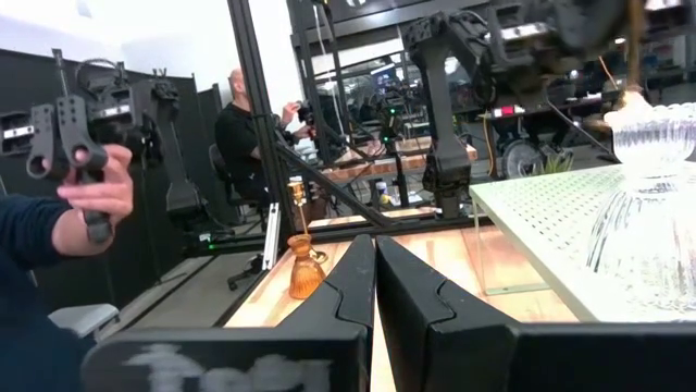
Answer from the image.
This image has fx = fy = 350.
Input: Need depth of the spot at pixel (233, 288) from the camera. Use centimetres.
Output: About 253.9 centimetres
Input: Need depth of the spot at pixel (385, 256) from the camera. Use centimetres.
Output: About 9.0 centimetres
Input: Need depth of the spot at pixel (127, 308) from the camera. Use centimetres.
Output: About 248.6 centimetres
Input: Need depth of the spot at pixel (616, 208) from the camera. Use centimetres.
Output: About 18.8 centimetres
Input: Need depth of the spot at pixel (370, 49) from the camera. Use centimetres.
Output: About 348.7 centimetres
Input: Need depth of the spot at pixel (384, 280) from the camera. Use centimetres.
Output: About 8.9 centimetres
